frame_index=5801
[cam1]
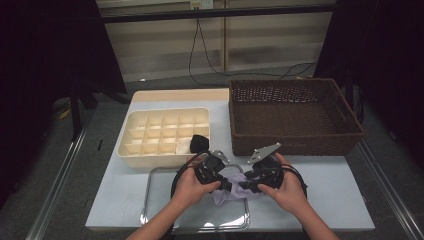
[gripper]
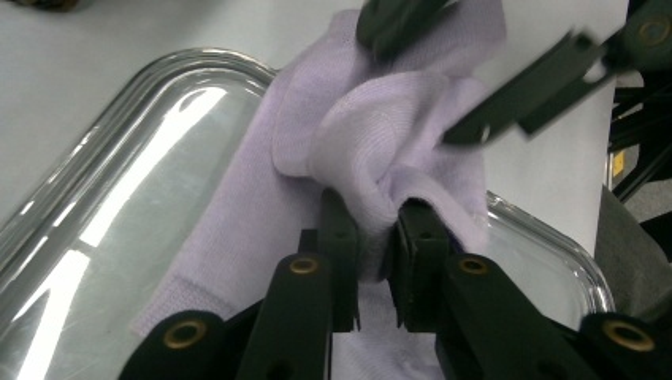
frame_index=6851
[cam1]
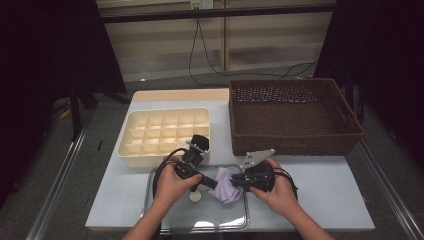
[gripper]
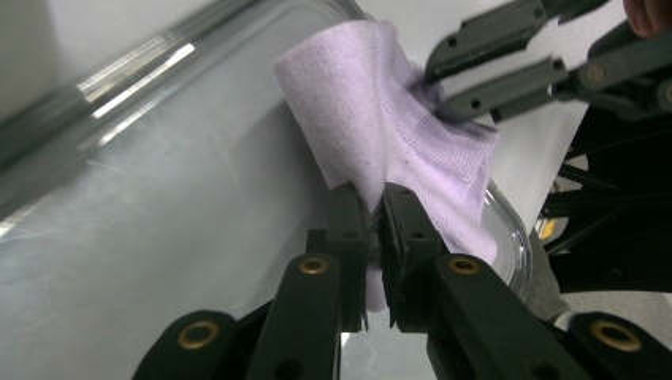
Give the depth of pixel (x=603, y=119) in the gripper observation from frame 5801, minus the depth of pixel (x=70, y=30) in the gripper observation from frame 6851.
8.6 cm.
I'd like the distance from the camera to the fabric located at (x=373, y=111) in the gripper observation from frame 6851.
8.7 cm.
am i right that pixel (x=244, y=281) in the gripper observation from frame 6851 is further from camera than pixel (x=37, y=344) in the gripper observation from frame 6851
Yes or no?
Yes.
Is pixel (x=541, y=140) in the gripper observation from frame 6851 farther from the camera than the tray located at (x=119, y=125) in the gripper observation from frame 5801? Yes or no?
Yes.
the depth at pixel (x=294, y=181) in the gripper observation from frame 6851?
13.4 cm.
